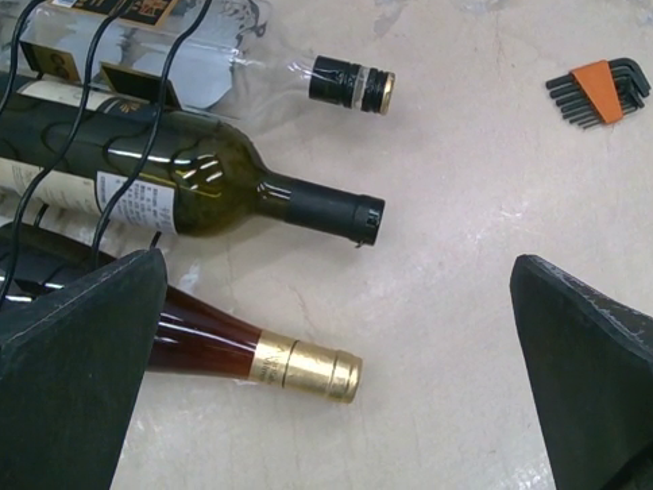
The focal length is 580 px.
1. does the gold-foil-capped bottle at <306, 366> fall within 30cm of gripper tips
Yes.
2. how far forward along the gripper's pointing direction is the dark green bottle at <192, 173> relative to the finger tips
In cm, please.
Roughly 14.0cm.
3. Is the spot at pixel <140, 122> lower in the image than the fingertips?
No.
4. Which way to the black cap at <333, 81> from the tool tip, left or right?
Left.
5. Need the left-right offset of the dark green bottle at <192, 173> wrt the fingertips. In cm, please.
9.3cm left.
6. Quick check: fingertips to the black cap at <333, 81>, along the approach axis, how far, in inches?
Roughly 8.2in.
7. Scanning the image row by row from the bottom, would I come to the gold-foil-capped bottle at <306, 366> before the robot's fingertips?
Yes.
